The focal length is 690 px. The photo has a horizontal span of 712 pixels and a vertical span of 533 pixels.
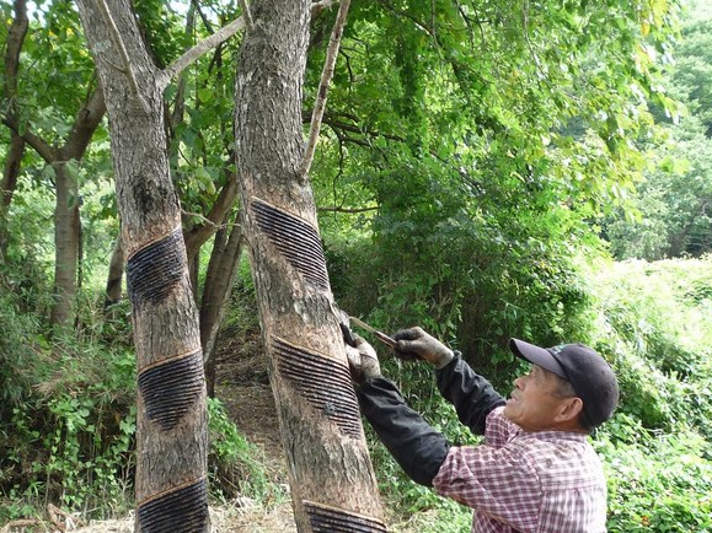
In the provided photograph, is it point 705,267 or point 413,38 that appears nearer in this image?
point 413,38

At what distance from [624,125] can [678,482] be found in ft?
8.36

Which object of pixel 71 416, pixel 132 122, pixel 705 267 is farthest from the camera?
pixel 705 267

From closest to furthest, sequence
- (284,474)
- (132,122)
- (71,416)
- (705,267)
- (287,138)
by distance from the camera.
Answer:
1. (287,138)
2. (132,122)
3. (71,416)
4. (284,474)
5. (705,267)

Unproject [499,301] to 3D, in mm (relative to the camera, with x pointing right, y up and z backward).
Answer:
(1426, -347, -6868)

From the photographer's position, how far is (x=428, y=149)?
6.98m

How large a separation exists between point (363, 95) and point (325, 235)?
2.60 metres

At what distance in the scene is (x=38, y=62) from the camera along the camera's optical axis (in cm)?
632

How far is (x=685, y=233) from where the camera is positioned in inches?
1125

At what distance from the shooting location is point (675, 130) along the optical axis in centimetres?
2995

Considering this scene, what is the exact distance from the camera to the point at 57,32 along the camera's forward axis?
18.0ft

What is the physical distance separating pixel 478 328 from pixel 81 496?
3994 millimetres

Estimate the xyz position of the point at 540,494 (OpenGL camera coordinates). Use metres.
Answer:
(0.46, -0.57, -1.72)

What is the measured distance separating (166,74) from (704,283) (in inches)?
634

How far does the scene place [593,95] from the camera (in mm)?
4959

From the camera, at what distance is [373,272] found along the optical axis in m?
7.19

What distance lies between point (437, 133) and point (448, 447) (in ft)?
19.0

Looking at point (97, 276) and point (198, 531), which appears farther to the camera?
point (97, 276)

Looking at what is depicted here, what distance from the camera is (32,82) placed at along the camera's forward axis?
5932 millimetres

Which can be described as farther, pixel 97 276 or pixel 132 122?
pixel 97 276

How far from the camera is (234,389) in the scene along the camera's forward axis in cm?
811

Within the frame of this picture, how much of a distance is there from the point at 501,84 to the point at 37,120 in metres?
3.61

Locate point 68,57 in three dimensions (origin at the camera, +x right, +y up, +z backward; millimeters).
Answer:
(-2667, 1944, -6459)
